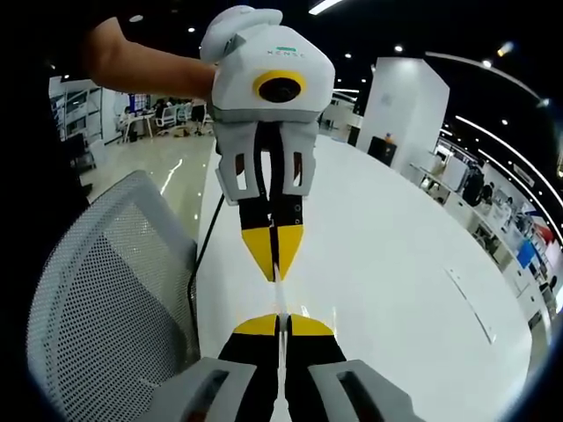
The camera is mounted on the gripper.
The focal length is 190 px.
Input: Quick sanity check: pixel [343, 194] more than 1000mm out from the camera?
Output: no
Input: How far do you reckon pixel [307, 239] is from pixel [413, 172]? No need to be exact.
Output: 2824mm
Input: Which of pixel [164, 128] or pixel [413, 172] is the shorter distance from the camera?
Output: pixel [413, 172]
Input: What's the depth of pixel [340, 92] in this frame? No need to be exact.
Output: 4592mm
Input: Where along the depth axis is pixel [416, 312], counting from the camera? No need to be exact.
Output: 252mm
